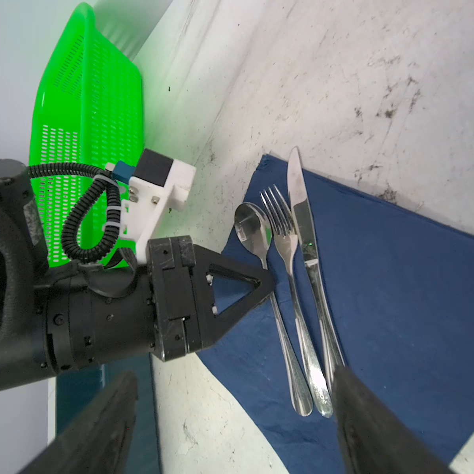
From the camera's view, if the gripper moved a little rightward, would the space between it and the fork near (284, 242) get smaller or larger? Return JSON.

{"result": "smaller"}

Which side of the image, left or right, is farther from the dark navy paper napkin near (409, 288)? Return JSON.

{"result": "left"}

